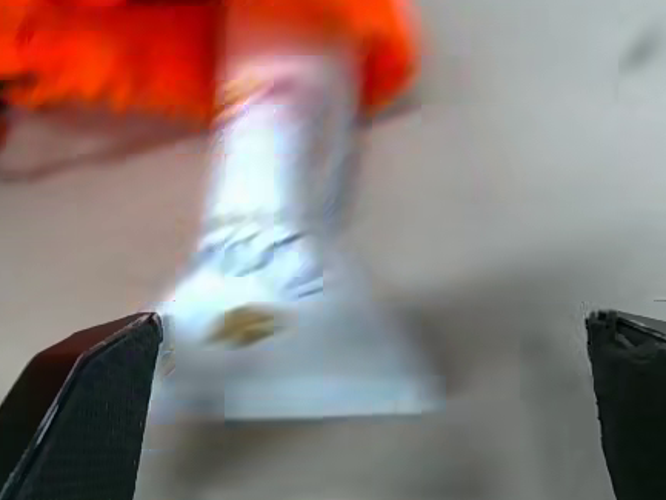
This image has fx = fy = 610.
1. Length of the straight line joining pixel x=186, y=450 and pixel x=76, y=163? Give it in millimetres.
82
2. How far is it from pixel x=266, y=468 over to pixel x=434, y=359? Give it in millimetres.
41
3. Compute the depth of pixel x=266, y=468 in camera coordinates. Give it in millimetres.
111
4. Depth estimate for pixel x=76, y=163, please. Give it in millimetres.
153
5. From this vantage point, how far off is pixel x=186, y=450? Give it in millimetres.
111
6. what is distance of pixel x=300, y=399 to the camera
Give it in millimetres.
118
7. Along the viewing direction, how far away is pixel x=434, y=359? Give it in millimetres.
127
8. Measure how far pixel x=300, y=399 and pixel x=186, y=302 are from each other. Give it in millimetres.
29
